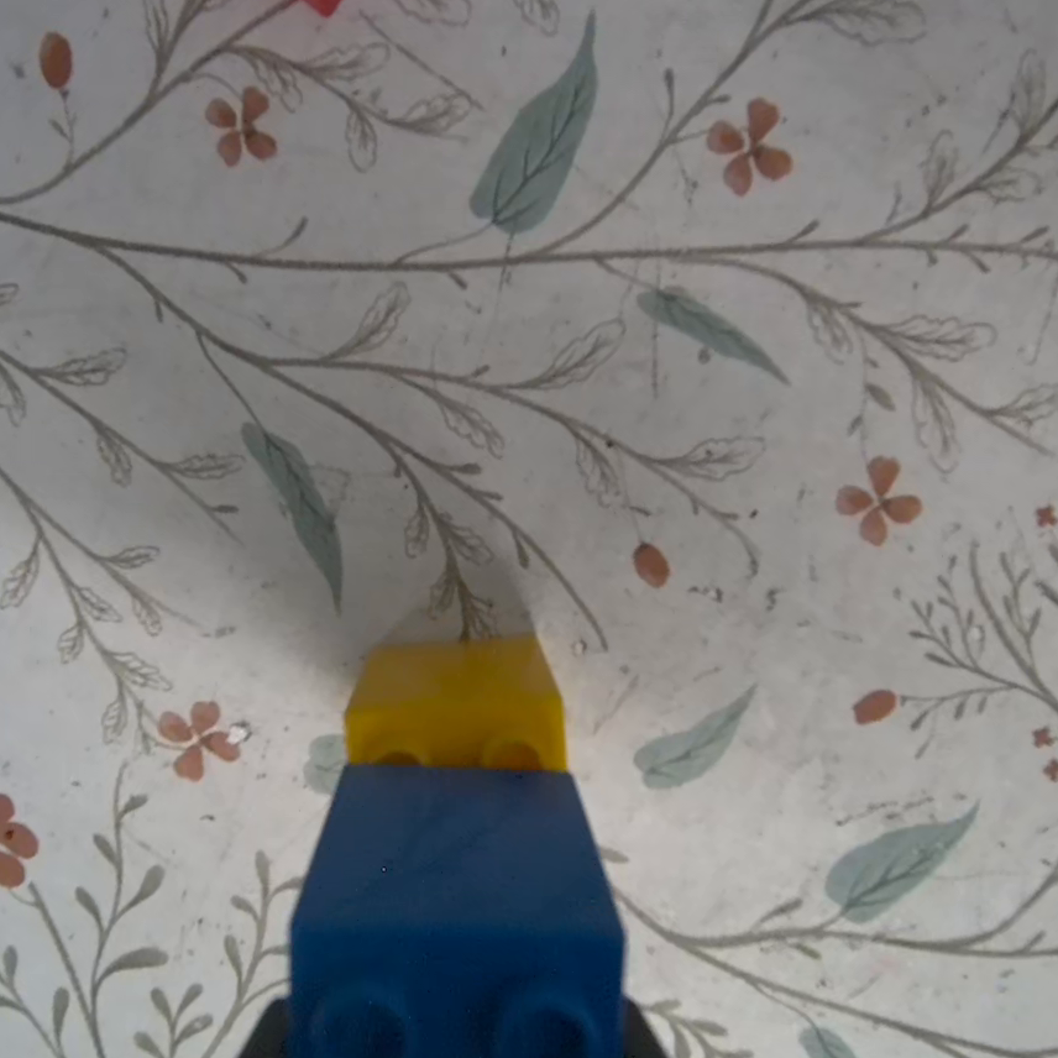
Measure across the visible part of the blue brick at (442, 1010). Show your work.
True span ≈ 3.1 cm
Opposite edges: (290, 1006), (620, 1016)
Span in pixels = √((620 − 290)² + (1016 − 1006)²) = 330 px
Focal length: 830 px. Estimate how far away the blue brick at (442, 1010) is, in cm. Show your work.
Depth = focal length × true span / span in pixels = 830 × 3.1 / 330 = 7.8 cm
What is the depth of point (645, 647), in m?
0.15
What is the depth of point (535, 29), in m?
0.14
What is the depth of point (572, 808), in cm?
10.6
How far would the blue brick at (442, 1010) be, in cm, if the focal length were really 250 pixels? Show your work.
Depth = focal length × true span / span in pixels = 250 × 3.1 / 330 = 2.3 cm
